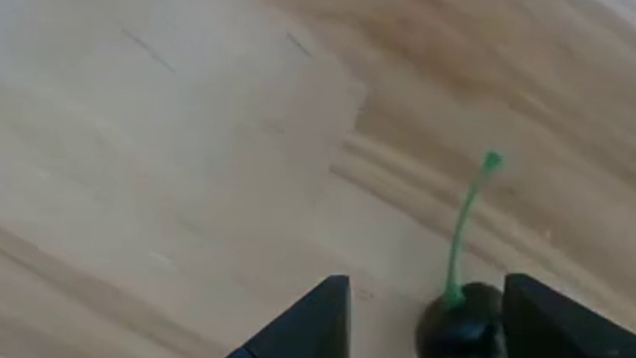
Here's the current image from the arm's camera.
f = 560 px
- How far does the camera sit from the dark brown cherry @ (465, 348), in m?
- Roughly 0.121 meters.
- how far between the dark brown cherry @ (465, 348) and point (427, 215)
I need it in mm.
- Roughly 31 millimeters.
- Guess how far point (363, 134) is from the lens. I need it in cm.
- Roughly 12.6 centimeters.
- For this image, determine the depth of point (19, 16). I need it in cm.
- Roughly 13.3 centimeters.
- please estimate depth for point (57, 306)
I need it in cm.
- Roughly 14.8 centimeters.
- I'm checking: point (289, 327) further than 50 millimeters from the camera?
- Yes.
